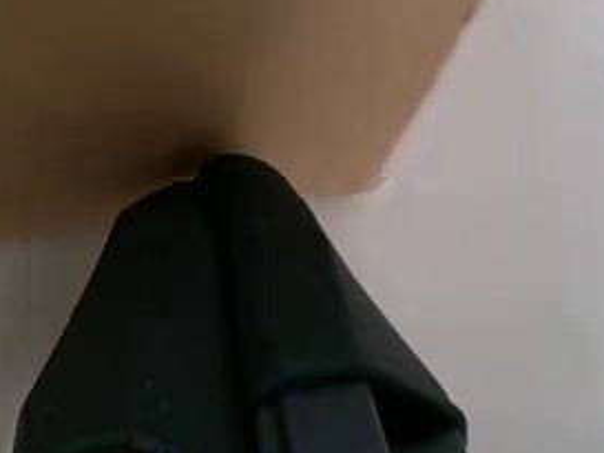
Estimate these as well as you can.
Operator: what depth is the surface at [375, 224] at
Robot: 118 mm from the camera.
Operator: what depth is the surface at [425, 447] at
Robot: 65 mm from the camera.
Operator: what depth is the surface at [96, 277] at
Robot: 68 mm from the camera.
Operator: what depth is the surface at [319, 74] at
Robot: 88 mm from the camera.
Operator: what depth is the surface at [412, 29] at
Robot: 86 mm from the camera.
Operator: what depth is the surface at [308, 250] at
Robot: 71 mm from the camera.
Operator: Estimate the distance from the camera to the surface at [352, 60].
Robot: That's 88 mm.
